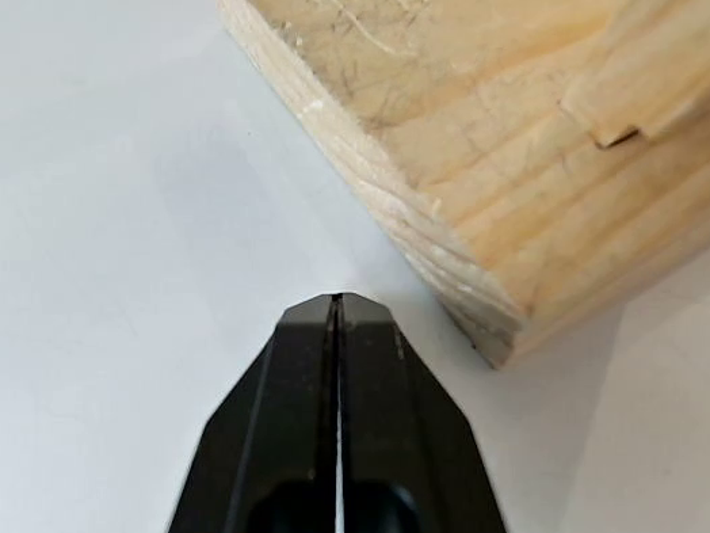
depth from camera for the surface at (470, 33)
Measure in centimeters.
It's roughly 11.2 cm from the lens.
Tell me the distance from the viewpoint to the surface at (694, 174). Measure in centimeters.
The depth is 9.0 cm.
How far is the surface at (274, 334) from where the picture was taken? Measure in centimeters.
Somewhere near 7.3 cm.
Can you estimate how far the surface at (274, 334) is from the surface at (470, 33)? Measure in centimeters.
Best guess: 9.5 cm.
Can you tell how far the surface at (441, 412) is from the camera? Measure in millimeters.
Close to 63 mm.
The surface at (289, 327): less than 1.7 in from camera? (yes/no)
No
